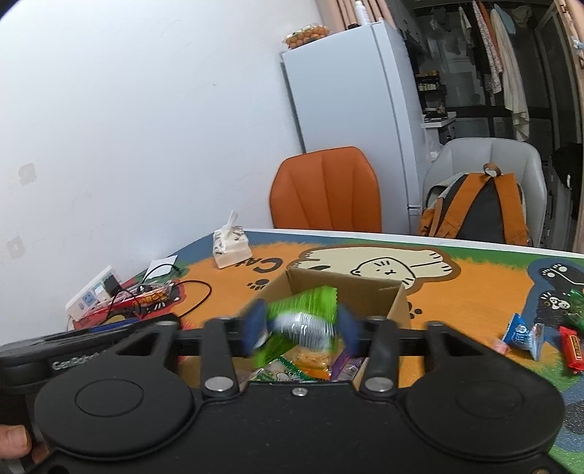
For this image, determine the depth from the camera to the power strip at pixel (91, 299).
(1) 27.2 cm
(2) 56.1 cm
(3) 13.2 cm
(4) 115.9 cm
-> 2
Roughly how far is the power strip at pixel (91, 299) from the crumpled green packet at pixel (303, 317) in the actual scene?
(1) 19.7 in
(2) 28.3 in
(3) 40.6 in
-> 2
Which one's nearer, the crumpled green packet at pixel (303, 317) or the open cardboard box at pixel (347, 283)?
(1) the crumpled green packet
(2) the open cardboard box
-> 1
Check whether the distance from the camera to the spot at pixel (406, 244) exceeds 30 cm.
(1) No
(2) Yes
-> 2
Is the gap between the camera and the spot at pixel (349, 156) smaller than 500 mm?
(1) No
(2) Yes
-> 1
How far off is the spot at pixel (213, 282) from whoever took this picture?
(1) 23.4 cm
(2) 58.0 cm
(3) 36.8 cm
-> 2
